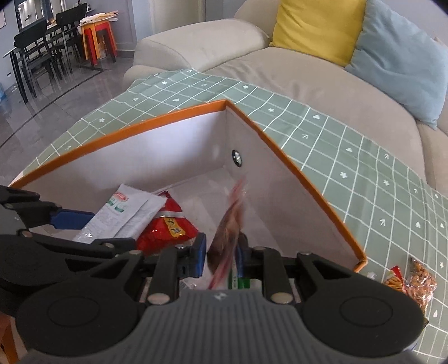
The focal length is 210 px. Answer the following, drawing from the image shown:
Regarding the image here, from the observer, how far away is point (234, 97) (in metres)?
0.443

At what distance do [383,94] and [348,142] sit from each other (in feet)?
1.397

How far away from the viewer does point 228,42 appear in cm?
65.8

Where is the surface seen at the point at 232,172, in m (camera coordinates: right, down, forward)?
(0.015, -0.023, 0.289)

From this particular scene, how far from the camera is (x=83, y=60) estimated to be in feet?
6.142

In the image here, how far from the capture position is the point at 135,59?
639 millimetres

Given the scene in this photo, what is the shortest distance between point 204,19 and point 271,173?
2.827 metres

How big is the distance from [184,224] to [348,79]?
717 mm

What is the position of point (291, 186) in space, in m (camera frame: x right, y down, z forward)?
(0.061, -0.002, 0.176)

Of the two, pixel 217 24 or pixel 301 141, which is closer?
pixel 301 141

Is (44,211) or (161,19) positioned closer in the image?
(44,211)

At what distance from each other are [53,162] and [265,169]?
0.729 feet

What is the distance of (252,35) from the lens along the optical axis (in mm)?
748

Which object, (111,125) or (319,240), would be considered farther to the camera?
(111,125)

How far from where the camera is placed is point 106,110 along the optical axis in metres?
0.419

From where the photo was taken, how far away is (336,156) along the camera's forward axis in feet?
1.129

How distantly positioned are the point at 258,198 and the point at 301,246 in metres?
0.079

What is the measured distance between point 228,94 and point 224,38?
0.405 m

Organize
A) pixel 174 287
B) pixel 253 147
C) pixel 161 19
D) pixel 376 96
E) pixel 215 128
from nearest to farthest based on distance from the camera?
pixel 174 287, pixel 253 147, pixel 215 128, pixel 376 96, pixel 161 19

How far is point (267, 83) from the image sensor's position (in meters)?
0.487

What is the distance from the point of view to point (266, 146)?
19.2cm

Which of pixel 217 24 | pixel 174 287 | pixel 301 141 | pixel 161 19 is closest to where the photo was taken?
pixel 174 287

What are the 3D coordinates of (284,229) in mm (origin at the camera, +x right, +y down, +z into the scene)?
(66, 43, 211)
